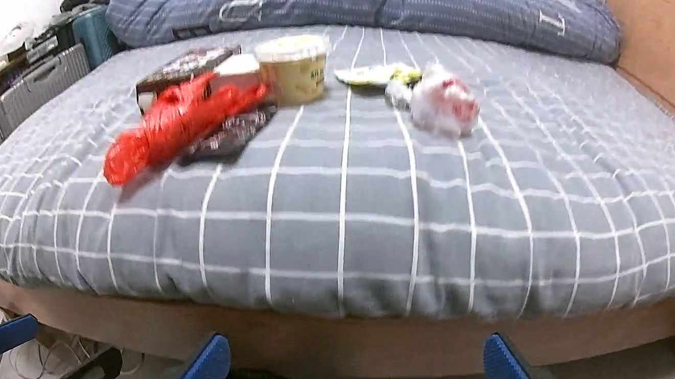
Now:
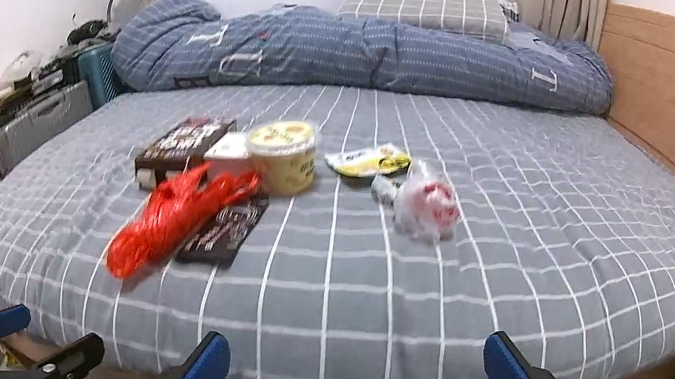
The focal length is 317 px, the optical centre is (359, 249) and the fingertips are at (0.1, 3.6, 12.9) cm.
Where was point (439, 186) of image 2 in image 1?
[457, 81]
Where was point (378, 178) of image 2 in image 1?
[391, 85]
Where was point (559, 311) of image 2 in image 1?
[588, 214]
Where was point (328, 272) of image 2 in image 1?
[345, 158]
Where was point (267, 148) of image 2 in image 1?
[275, 54]
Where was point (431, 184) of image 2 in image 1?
[450, 79]
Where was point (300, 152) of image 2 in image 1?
[311, 58]
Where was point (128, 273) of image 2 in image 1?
[126, 178]
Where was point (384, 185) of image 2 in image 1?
[399, 89]
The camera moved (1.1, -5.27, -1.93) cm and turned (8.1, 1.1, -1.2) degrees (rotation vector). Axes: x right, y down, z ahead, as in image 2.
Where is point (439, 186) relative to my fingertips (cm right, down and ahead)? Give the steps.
In image 1: (457, 81)
Lens distortion: too large to triangulate
Depth by eye ≈ 28.3 cm
Right of the camera ≈ 7.4 cm
Down from the camera ≈ -5.9 cm
From the fingertips = (right, down, depth) - fingertips = (7.4, -5.9, 28.3) - (0.1, 3.6, 12.9) = (7.3, -9.5, 15.4) cm
Between the fingers? no
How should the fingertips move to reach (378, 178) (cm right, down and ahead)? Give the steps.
In image 1: (391, 85)
Lens distortion: too large to triangulate
Depth by eye ≈ 35.3 cm
Right of the camera ≈ 2.1 cm
Down from the camera ≈ -8.1 cm
From the fingertips = (right, down, depth) - fingertips = (2.1, -8.1, 35.3) - (0.1, 3.6, 12.9) = (2.0, -11.7, 22.4) cm
Between the fingers? no
